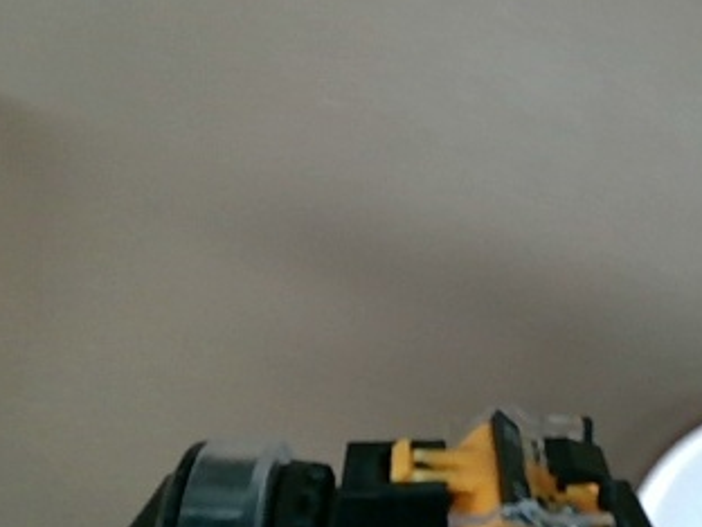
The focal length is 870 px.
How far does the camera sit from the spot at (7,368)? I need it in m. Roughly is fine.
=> 0.57
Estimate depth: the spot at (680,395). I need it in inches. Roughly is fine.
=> 19
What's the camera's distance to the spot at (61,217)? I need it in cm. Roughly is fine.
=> 55
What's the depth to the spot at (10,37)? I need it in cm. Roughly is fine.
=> 55
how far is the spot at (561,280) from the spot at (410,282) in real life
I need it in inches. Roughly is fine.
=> 3
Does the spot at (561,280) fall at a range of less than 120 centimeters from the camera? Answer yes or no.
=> yes
